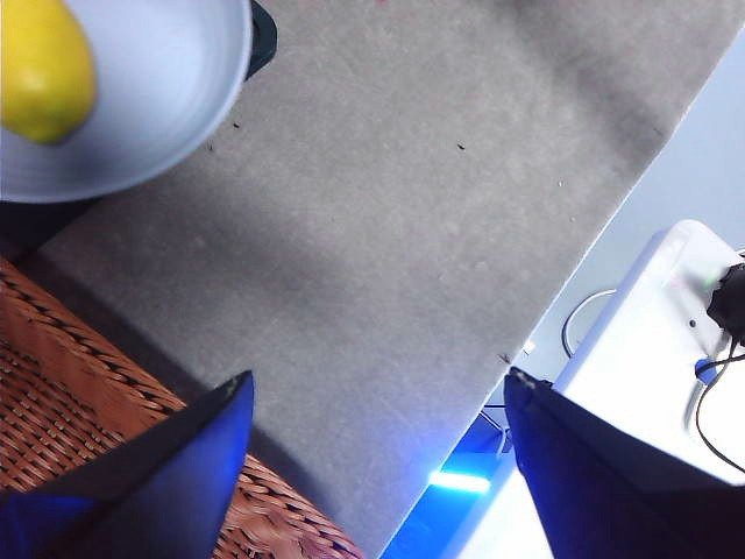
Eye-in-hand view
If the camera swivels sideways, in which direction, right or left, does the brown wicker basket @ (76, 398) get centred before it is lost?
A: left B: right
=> A
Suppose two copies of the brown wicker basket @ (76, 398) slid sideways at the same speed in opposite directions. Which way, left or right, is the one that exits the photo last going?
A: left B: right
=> B
